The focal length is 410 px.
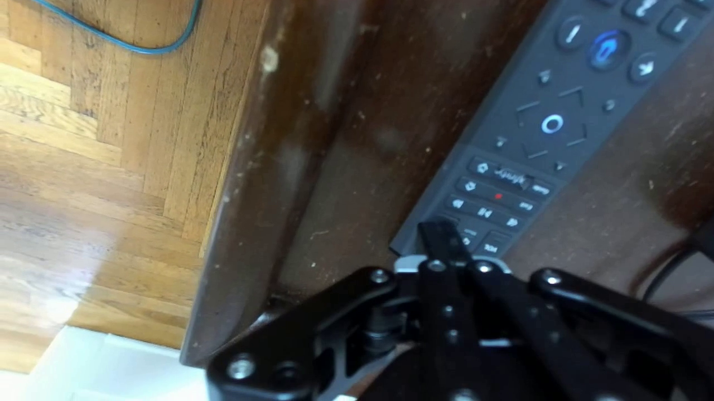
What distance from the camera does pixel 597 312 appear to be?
0.106 m

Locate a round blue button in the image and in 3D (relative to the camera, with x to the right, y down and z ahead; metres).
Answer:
(609, 50), at (0.077, -0.046, 0.125)

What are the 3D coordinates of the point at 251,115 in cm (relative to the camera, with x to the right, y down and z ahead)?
(-3.3, -2.7, 12.7)

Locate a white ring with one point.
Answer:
[544,123]

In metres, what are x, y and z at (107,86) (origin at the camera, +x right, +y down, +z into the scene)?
(-0.499, -0.230, 0.810)

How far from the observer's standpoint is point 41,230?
40.02 inches

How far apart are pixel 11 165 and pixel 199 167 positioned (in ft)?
1.339

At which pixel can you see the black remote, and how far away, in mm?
(535, 147), 146 mm

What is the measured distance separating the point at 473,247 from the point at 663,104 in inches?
3.63

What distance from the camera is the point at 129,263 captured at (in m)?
1.090

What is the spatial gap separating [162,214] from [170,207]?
3.4cm

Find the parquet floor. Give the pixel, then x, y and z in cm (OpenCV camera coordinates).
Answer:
[123, 184], at (-54.4, -4.2, 94.4)

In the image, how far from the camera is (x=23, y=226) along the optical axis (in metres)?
1.005

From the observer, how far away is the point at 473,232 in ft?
0.563

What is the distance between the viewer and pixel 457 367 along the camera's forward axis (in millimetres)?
76

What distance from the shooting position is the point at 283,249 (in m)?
0.188

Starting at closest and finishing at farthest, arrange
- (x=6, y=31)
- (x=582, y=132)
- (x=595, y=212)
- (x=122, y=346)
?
1. (x=582, y=132)
2. (x=595, y=212)
3. (x=6, y=31)
4. (x=122, y=346)

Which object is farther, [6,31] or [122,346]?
[122,346]

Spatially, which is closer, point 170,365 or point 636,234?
point 636,234

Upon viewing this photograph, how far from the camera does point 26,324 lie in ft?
3.983

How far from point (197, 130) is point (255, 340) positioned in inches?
33.92
